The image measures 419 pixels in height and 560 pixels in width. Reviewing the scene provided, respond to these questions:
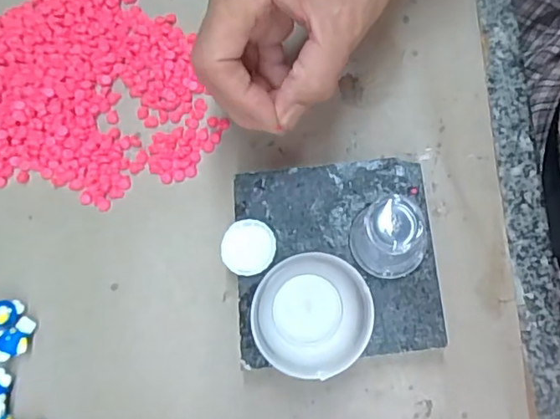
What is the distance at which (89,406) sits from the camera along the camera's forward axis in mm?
284

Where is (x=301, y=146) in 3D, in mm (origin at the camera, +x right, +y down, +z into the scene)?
(13, -36, 301)

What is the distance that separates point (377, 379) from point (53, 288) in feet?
0.569

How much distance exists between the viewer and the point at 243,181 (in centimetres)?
28.4

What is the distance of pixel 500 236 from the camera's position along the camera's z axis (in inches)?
10.90

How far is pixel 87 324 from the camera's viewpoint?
29.2cm

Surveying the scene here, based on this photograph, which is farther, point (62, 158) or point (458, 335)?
point (62, 158)

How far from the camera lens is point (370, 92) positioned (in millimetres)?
304

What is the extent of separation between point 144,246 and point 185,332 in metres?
0.051

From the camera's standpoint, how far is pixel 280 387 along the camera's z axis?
27.4 centimetres

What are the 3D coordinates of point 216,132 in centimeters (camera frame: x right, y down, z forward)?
(-3.5, -4.4, 30.9)

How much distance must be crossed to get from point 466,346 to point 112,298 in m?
0.184

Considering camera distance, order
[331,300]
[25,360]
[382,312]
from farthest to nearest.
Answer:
[25,360], [382,312], [331,300]

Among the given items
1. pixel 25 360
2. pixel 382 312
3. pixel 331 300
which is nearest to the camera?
pixel 331 300

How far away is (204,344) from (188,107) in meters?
0.132

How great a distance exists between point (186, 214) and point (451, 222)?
14.4cm

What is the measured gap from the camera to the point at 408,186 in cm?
27.1

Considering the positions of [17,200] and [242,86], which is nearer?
[242,86]

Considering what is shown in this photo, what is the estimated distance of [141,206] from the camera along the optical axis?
0.305m

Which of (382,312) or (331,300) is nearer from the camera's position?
(331,300)

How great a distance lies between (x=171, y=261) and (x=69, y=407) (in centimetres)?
8.4

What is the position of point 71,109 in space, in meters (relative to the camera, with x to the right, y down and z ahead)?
(-0.115, -0.057, 0.314)

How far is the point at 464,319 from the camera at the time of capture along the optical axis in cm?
26.9
